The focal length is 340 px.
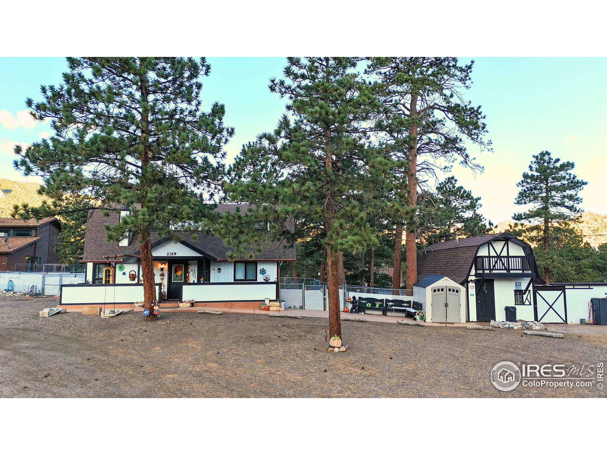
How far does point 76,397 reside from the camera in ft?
22.0

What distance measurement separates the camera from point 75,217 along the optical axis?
3600 cm

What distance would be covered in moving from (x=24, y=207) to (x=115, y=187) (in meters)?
3.12

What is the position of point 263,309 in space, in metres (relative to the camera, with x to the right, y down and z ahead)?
(-2.09, 4.31, 17.81)

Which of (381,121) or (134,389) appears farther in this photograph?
(381,121)

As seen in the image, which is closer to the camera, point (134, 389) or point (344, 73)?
point (134, 389)

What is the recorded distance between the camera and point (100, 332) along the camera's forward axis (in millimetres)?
12125

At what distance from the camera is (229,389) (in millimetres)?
7262

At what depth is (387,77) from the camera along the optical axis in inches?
792

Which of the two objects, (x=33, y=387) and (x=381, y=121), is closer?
(x=33, y=387)

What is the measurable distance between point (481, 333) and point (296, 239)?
899 centimetres

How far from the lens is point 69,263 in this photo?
112 feet

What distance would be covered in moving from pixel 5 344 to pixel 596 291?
1089 inches

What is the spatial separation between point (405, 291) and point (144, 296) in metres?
13.8

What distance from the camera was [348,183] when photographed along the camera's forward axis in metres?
10.8

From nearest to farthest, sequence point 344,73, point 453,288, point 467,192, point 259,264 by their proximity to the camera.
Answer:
point 344,73 → point 453,288 → point 259,264 → point 467,192

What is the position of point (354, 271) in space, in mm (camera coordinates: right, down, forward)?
(4921, 4233, 32875)

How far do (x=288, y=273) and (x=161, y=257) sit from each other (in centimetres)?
2432

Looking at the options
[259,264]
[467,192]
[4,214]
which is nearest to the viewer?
[259,264]

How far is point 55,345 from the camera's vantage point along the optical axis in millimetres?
10477

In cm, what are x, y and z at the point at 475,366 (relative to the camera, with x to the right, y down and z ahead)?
(473, 383, 932)

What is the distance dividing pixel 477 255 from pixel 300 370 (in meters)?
13.8

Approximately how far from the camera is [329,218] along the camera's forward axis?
11.1 meters
